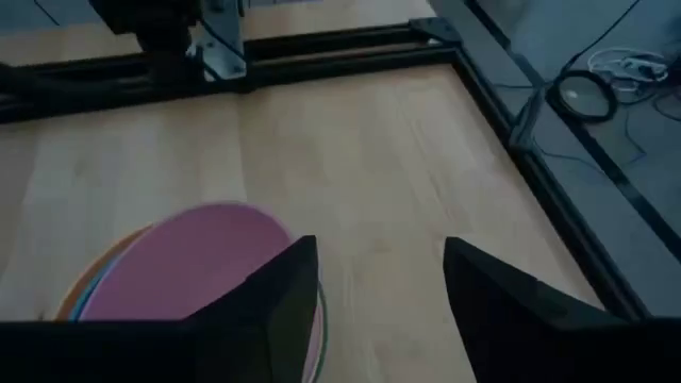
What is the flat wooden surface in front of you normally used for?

Supporting things placed on it

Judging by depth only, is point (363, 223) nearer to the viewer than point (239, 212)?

nope

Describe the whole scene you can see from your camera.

I'm looking down at a pale wooden tabletop bordered by a black frame, with my two dark gripper fingers at the bottom of the view. A stack of round, colorful dishes with a pink one on top sits toward the left. Beyond the frame on the right, there are cables and a black ring-shaped item over a grey floor.

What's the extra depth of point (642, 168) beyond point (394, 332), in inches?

43.9 inches

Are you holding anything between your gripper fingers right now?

No, the space between my gripper fingers is empty.

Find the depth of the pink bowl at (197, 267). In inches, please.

10.2 inches

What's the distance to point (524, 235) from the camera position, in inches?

13.8 inches

